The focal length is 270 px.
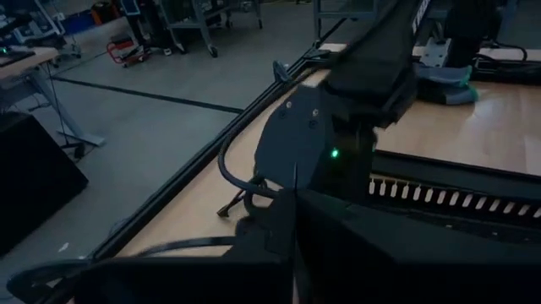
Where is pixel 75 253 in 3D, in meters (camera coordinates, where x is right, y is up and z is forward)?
(-1.052, -0.532, 1.449)

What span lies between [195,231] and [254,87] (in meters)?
2.266

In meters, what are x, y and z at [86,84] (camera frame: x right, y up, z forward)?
(-2.314, 0.868, 3.378)

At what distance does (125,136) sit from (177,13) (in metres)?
2.065

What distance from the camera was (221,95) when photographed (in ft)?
8.271

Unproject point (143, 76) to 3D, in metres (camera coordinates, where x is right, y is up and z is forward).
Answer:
(-1.535, 0.930, 3.239)

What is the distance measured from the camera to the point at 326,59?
0.747 metres

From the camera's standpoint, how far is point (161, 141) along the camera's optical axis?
212.5 centimetres

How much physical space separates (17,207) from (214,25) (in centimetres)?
365.1

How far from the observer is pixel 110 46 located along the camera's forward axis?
355.0 centimetres

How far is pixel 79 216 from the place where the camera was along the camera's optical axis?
1.650 m

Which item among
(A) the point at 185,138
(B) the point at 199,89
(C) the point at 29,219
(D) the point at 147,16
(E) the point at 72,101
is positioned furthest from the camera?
(D) the point at 147,16

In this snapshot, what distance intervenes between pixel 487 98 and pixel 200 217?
57.7 centimetres

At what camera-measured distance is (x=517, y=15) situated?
2.638 m

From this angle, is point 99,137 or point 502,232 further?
point 99,137

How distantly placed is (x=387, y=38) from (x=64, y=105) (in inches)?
144.74

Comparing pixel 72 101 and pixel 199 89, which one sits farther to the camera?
pixel 72 101

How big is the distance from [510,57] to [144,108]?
2674mm

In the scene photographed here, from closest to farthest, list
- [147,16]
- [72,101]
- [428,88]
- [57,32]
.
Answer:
[428,88]
[72,101]
[147,16]
[57,32]

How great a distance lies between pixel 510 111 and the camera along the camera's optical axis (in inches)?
19.20

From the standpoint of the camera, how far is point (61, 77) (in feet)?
12.366

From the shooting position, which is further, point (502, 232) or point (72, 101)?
point (72, 101)

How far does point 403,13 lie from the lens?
0.829ft
